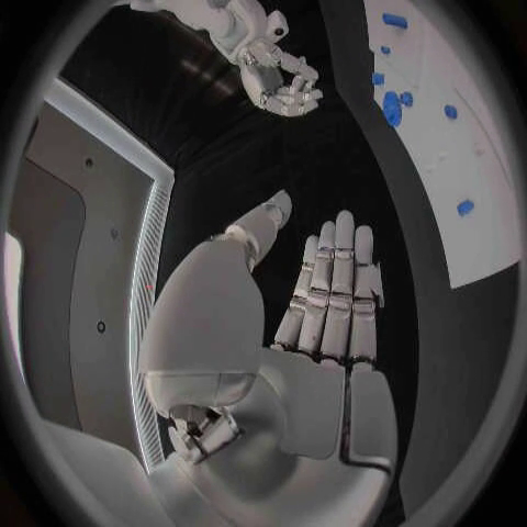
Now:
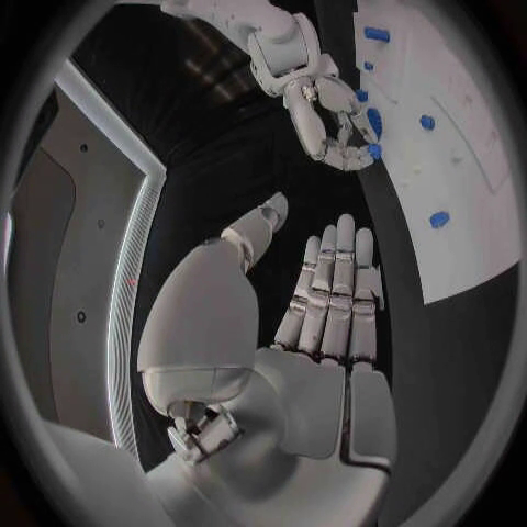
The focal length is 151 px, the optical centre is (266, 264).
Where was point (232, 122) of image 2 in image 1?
[236, 116]
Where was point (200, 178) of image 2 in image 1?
[209, 176]
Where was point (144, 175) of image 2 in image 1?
[152, 180]
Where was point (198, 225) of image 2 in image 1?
[211, 224]
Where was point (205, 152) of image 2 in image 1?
[212, 149]
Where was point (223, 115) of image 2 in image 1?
[227, 111]
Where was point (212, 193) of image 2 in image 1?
[223, 190]
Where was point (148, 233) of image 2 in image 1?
[161, 237]
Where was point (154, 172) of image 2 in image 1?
[162, 176]
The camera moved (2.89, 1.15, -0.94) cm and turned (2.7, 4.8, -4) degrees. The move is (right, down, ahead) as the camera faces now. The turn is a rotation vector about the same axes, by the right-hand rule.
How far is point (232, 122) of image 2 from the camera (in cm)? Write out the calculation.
Match in image 1: (236, 116)
Lens distortion: too large to triangulate
Depth ≈ 121.5 cm
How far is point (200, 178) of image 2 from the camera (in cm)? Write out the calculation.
Match in image 1: (209, 176)
Lens distortion: too large to triangulate
Depth ≈ 116.6 cm
